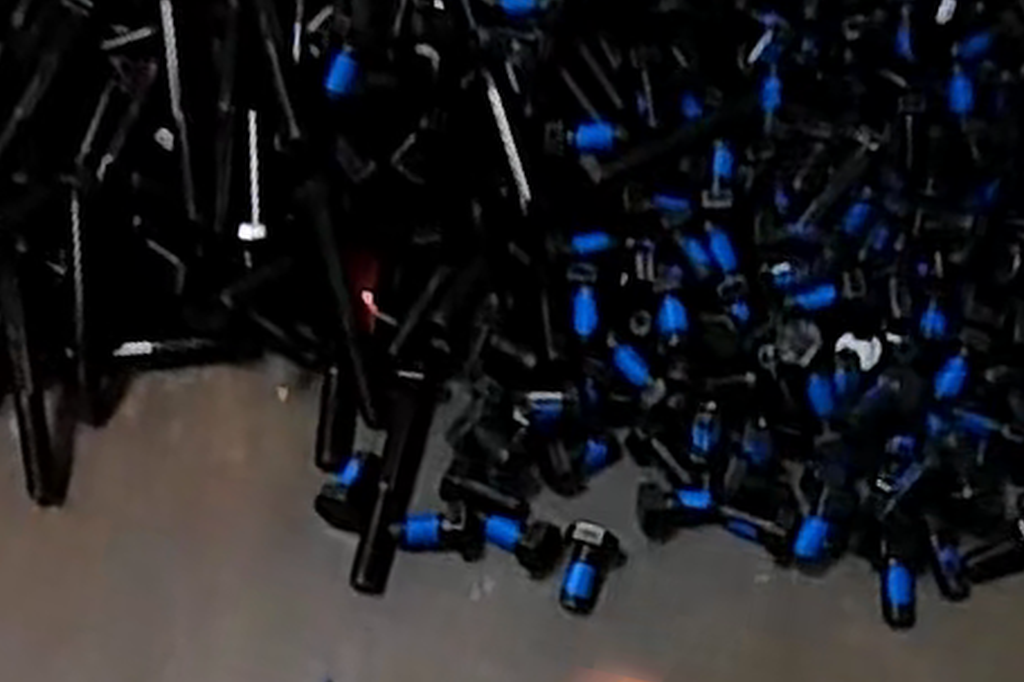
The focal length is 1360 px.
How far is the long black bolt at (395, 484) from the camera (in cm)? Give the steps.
Edges: (422, 372), (365, 595)
Actual size ≈ 7.6 cm
Size in the image = √((422 − 365)² + (595 − 372)²) = 230 px
Depth = focal length × actual size ÷ size in the image = 1360 × 7.6 ÷ 230 = 44.9 cm
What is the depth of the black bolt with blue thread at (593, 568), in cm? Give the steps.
Edges: (596, 523), (582, 615)
Actual size ≈ 2.9 cm
Size in the image = √((596 − 582)² + (615 − 523)²) = 93 px
Depth = focal length × actual size ÷ size in the image = 1360 × 2.9 ÷ 93 = 42.4 cm
